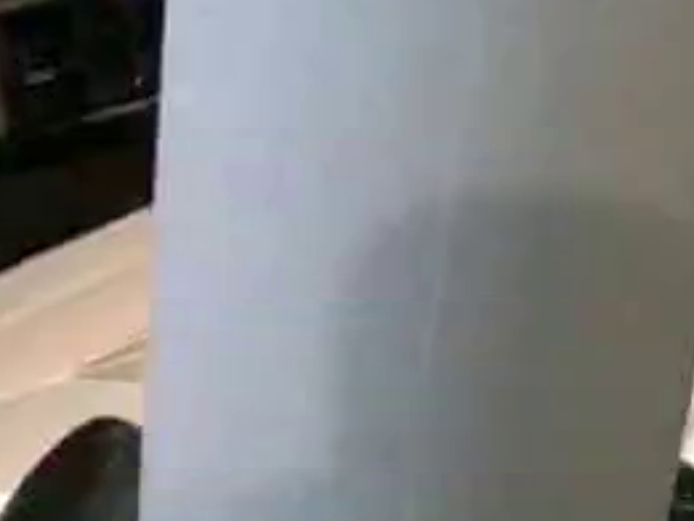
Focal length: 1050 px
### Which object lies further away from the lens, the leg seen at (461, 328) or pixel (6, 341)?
pixel (6, 341)

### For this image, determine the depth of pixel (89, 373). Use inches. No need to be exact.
approximately 15 inches

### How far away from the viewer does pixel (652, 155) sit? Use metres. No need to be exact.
approximately 0.06 metres

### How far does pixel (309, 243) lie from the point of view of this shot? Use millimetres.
approximately 62 millimetres

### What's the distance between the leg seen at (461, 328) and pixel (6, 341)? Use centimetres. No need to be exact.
approximately 37 centimetres

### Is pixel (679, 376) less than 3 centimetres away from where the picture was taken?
no

